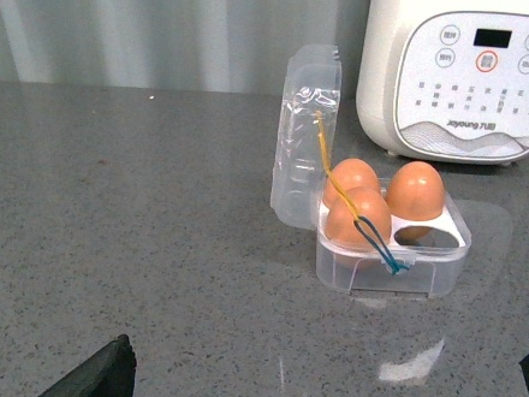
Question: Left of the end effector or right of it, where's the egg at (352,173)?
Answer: right

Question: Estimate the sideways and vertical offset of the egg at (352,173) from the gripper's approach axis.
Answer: right 1.4 inches and down 1.9 inches

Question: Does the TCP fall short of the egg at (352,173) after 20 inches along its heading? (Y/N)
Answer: N

